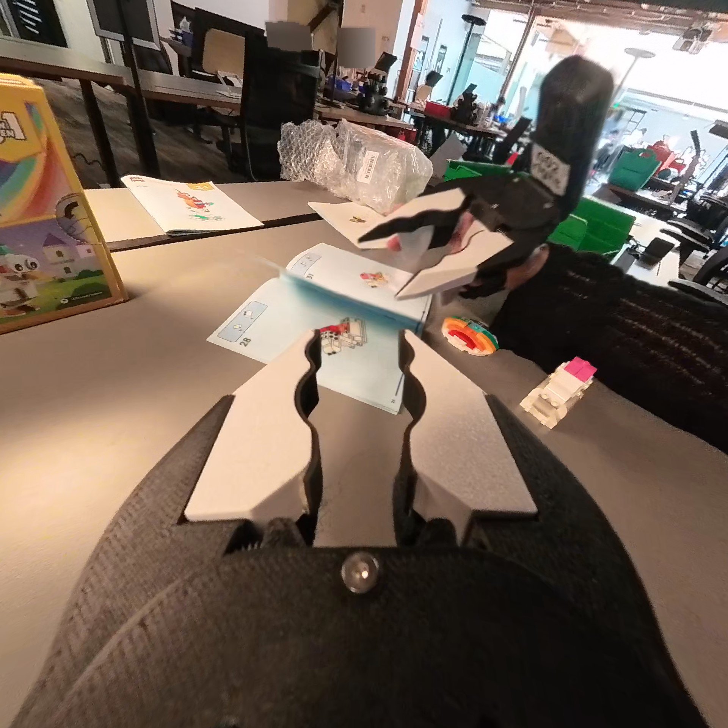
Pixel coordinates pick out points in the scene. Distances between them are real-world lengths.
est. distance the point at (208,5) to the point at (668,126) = 6.94 m
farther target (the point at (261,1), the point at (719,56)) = the point at (261,1)
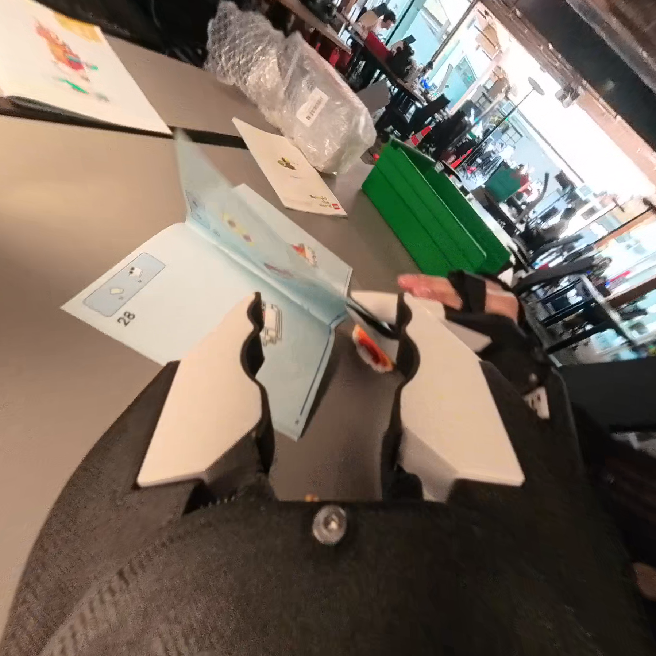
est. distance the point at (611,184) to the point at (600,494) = 6.70 m
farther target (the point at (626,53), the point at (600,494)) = the point at (626,53)
